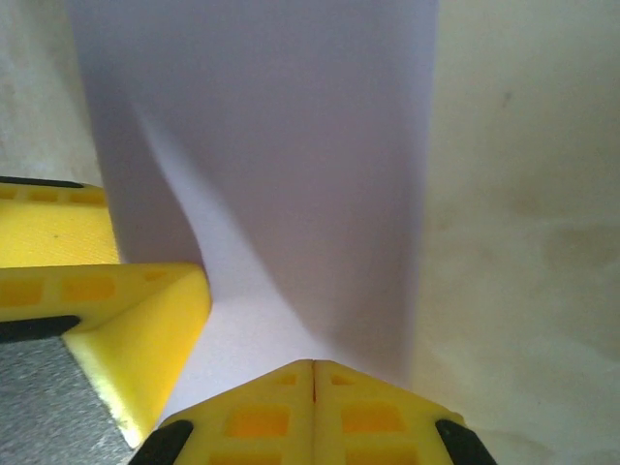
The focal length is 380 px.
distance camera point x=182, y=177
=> 0.111 meters
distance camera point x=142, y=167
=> 0.123 meters
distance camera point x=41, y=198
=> 0.116 meters
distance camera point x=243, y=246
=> 0.103 meters
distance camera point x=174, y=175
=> 0.113 meters
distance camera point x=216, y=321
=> 0.117 meters
